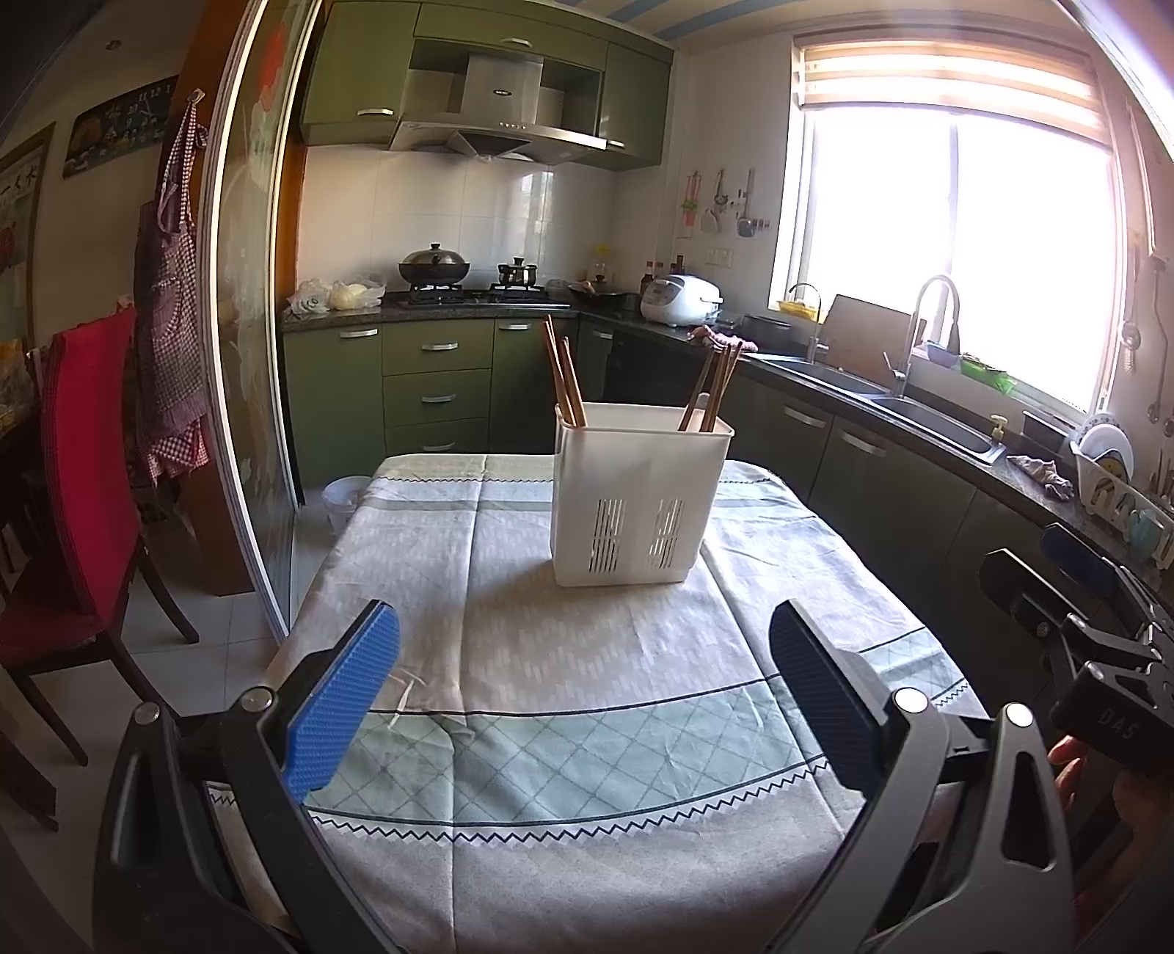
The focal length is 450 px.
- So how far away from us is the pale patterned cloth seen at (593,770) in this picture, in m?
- 0.244 m
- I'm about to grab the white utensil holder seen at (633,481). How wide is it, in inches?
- 5.4 in
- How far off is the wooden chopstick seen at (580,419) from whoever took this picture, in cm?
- 35.0 cm
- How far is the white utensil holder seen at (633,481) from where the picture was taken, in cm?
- 35.9 cm
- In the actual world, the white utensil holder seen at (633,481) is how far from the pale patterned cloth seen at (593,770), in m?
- 0.218 m
